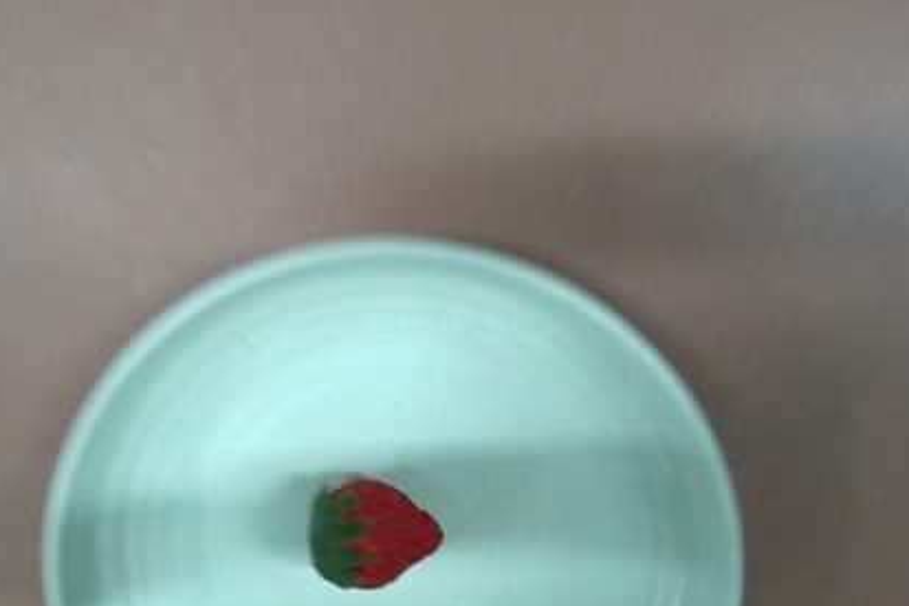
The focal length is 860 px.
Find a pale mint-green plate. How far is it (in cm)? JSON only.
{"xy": [443, 371], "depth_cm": 24.8}
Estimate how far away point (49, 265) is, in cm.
25.3
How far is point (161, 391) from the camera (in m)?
0.244
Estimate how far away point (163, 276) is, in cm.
25.2
